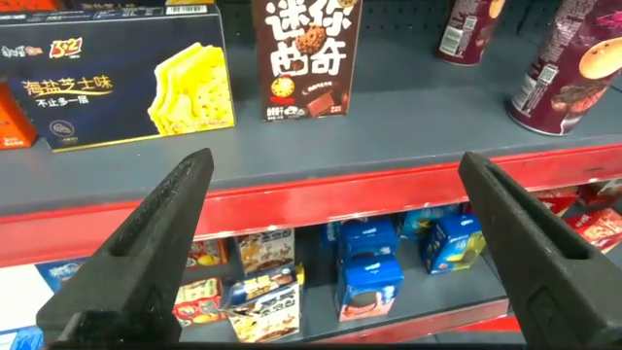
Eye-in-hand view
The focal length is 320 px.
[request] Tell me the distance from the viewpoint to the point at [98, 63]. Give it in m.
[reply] The depth is 0.245 metres.
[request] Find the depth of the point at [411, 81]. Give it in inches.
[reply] About 16.4 inches.
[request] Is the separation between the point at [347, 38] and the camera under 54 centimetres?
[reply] Yes
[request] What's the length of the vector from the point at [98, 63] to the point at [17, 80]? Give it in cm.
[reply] The distance is about 5.9 centimetres.
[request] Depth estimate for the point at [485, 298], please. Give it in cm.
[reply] The camera is 66.0 centimetres from the point at [485, 298].
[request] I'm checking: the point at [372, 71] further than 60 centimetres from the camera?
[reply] No
